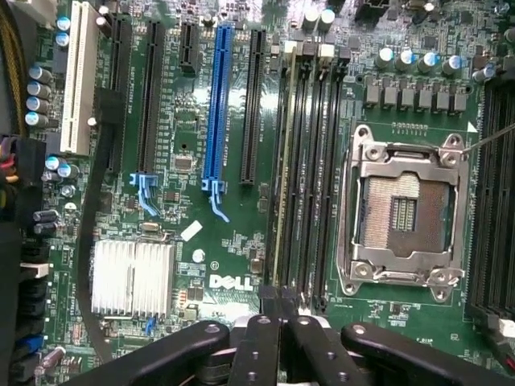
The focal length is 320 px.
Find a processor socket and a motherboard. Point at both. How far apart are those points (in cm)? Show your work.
Processor socket: pixel (403, 211), depth ~ 19.2 cm
Motherboard: pixel (242, 146), depth ~ 19.0 cm
Offset in the image plane ~ 10.5 cm
Depth offset = 19.2 - 19.0 = 0.2 cm
Distance = sqrt(offset in the image plane**2 + depth offset**2) = sqrt(10.5**2 + 0.2**2) = 10.5 cm
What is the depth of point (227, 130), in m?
0.19
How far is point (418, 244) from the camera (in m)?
0.19
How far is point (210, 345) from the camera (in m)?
0.09
